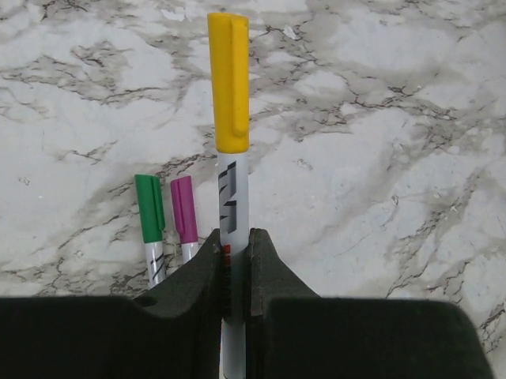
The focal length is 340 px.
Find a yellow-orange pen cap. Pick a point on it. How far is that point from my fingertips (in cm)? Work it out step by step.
Where the fingertips would meet: pixel (239, 236), depth ~ 14.9 cm
Yellow-orange pen cap: pixel (228, 25), depth ~ 9.1 cm
Forward = object depth - fingertip depth = 9.1 - 14.9 = -5.8 cm
Right of the fingertips ~ 0.0 cm
Down from the fingertips ~ -6.3 cm
Distance = sqrt(forward**2 + right**2 + down**2) = sqrt((-5.8)**2 + 0.0**2 + (-6.3)**2) = 8.6 cm
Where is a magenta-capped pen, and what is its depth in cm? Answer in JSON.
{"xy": [182, 185], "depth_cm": 20.9}
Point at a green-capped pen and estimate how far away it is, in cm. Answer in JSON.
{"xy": [149, 195], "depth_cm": 20.0}
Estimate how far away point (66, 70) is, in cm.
20.8
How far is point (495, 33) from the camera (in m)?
0.330
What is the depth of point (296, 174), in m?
0.242
